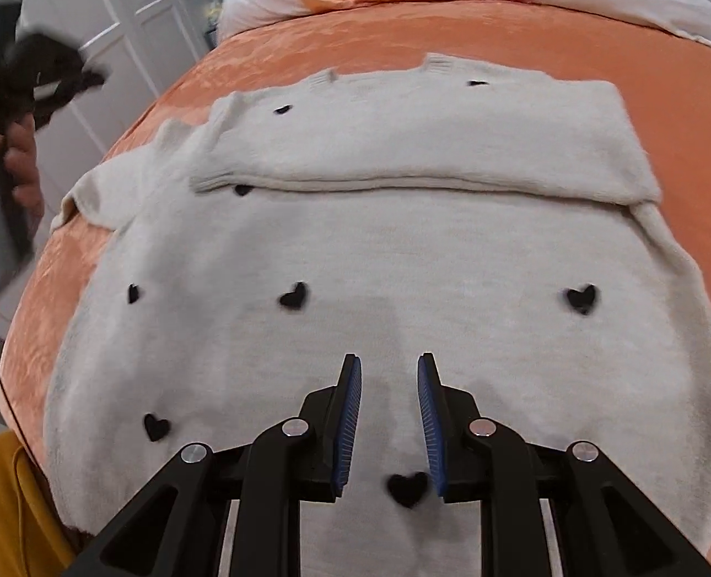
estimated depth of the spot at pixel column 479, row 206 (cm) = 20.5
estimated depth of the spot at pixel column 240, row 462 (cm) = 7.7
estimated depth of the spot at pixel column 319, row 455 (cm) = 7.7
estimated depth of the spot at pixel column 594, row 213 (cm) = 17.6
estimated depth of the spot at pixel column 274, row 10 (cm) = 71.6
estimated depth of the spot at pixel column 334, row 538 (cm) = 12.6
